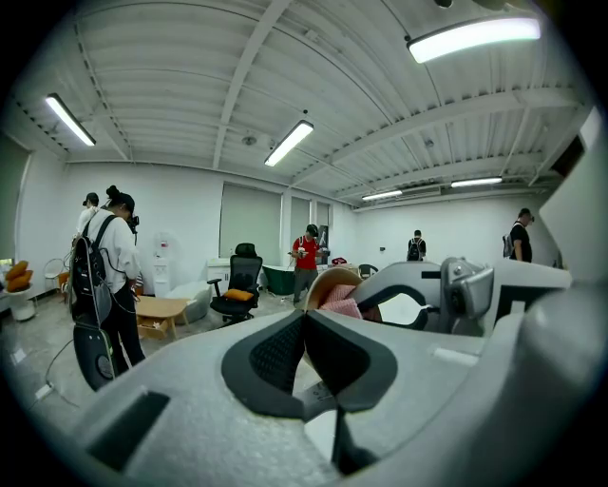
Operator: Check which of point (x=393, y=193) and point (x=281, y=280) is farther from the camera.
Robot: point (x=393, y=193)
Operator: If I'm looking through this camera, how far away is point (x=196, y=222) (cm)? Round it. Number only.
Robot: 248
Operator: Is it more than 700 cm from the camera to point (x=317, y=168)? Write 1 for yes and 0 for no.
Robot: 0
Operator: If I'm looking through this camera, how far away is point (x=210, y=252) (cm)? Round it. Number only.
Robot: 266
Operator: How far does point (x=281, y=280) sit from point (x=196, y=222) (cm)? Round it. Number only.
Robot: 213
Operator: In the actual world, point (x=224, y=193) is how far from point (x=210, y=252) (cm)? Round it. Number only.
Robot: 134
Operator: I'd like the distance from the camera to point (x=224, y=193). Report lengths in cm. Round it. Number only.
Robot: 292
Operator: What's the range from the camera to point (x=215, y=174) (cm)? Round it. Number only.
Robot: 270
